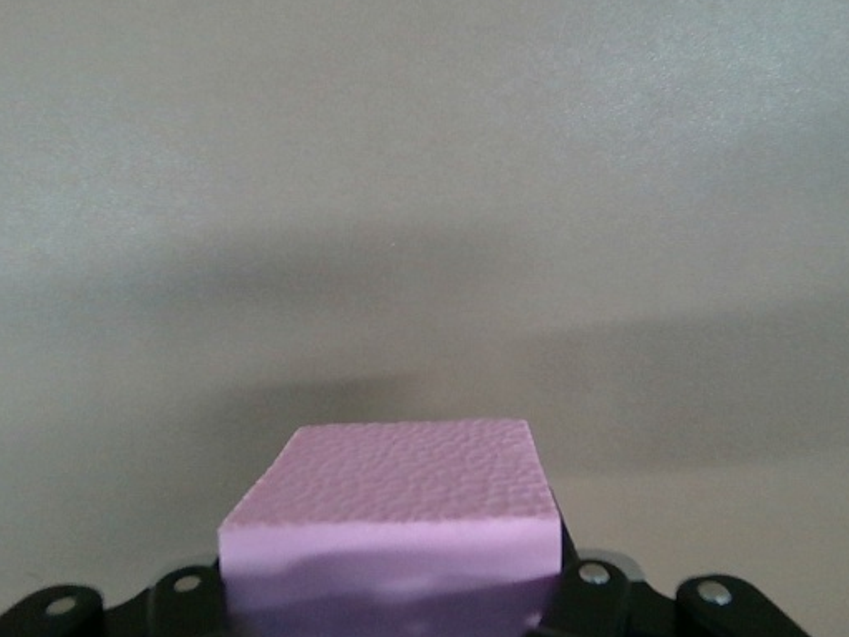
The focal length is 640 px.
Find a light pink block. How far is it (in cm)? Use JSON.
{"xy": [390, 546], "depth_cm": 11.1}
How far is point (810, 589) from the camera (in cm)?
27.8
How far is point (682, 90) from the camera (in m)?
0.248
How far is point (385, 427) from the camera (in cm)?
16.6
